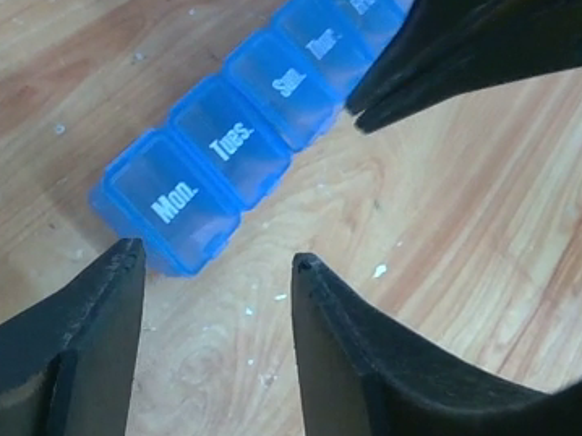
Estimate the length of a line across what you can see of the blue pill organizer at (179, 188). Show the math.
True span ~ 3.9 cm
Edges: (229, 57), (313, 140)
Span in the image = sqrt((313 - 229)**2 + (140 - 57)**2) = 118 px
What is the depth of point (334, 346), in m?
0.093
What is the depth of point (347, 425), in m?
0.084
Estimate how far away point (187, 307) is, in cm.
20.1
